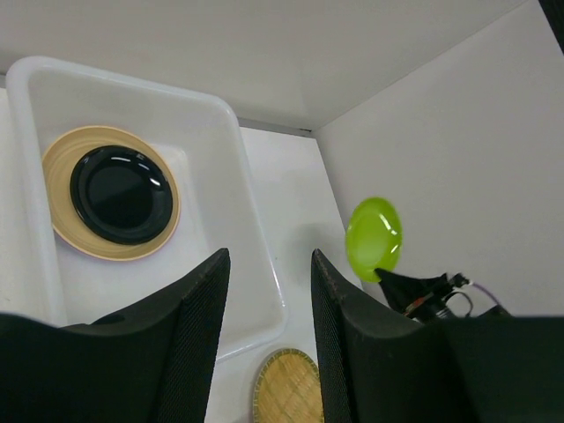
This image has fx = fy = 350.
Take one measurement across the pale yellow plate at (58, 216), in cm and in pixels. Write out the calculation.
Actual span ≈ 19.5 cm
Opposite edges: (101, 126), (124, 260)
Span in the image = √((124 − 101)² + (260 − 126)²) = 136 px
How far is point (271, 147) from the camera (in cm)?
82.7
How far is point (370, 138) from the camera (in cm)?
89.3
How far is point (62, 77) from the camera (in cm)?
40.5
